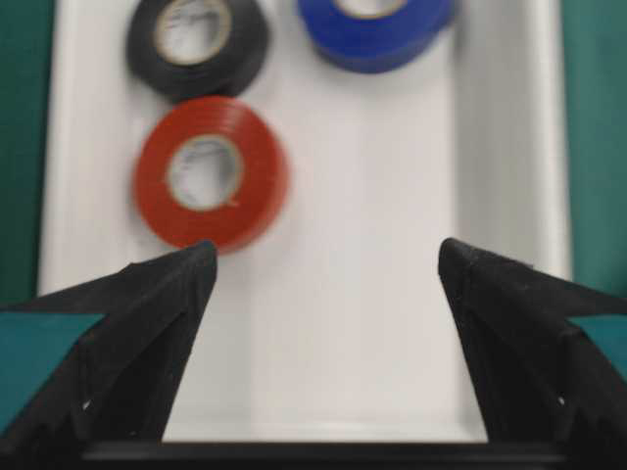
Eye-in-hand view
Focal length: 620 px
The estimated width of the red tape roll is 7 centimetres.
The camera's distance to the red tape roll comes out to 29 centimetres.
